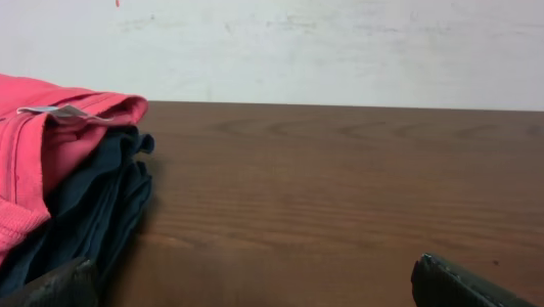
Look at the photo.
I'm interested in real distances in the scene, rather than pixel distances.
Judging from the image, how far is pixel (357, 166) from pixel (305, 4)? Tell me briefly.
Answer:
Roughly 10.6 inches in a straight line.
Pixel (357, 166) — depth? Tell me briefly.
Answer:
The camera is 17.7 inches from pixel (357, 166).
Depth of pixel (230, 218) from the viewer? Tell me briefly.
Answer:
That's 13.7 inches.
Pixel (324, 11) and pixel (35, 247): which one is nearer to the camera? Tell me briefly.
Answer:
I'd say pixel (35, 247).
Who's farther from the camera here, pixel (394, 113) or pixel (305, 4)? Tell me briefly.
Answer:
I think pixel (394, 113).
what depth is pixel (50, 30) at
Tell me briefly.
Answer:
Close to 20.1 inches.
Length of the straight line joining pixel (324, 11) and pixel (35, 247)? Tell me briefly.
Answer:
Just about 19.6 inches.
